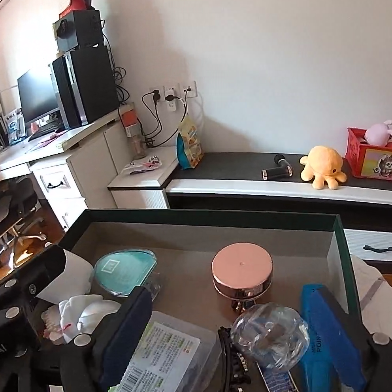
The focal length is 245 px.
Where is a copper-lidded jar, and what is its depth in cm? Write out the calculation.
Pixel: (242, 273)
Edge pixels: (211, 271), (272, 271)
Size in pixels = 272 − 211 = 61 px
True size ≈ 4.4 cm
Distance from the camera = focal length × true size ÷ size in pixels = 245 × 4.4 ÷ 61 = 17.7 cm
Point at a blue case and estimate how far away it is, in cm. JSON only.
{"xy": [316, 366], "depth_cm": 14.3}
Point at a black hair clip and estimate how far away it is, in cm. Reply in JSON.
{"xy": [230, 383], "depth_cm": 13.4}
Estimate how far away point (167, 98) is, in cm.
106.0
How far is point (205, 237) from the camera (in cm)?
24.7
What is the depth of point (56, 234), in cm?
149.7
